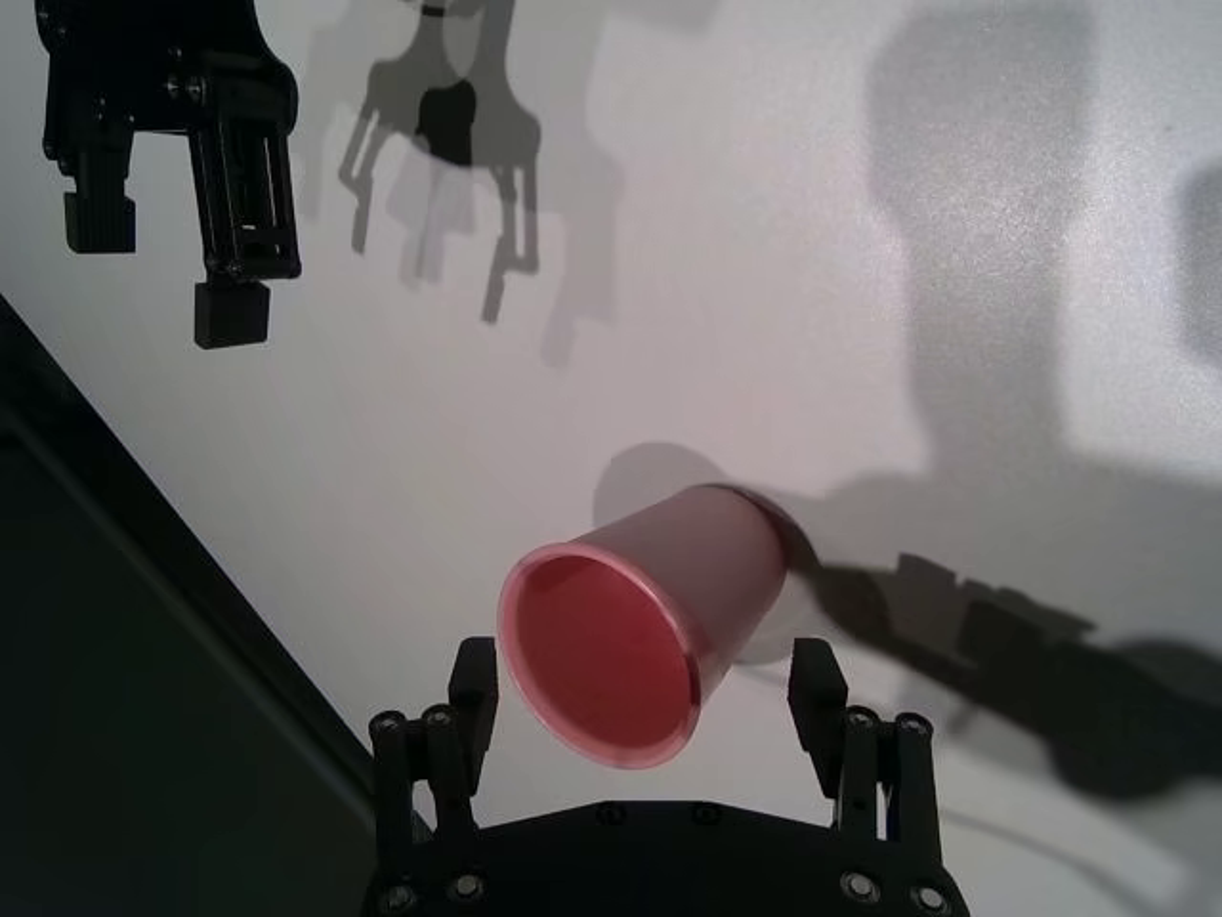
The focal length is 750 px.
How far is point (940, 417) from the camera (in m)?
0.22
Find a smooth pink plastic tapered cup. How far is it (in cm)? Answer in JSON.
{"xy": [625, 619], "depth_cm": 26.2}
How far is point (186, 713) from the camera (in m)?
0.93
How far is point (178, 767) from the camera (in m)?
0.87
